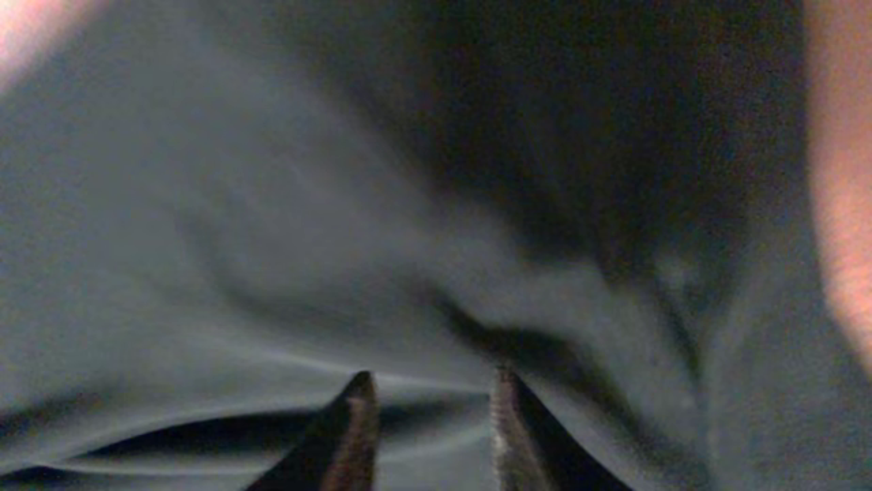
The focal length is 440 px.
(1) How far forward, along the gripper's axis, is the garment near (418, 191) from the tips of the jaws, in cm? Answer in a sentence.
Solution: To be level with the garment near (418, 191), the gripper must still advance 5.9 cm.
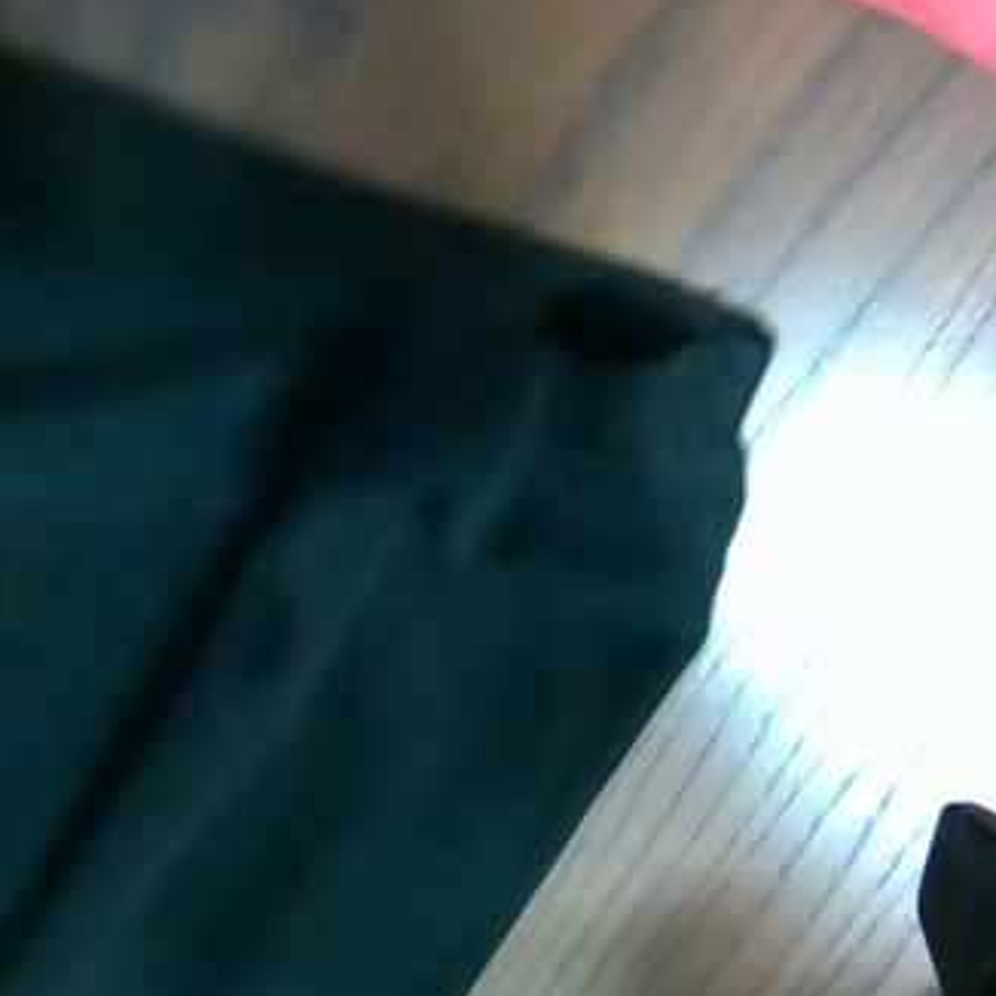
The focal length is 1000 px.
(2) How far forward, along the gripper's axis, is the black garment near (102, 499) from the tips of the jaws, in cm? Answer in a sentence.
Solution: To be level with the black garment near (102, 499), the gripper must still advance 8.7 cm.
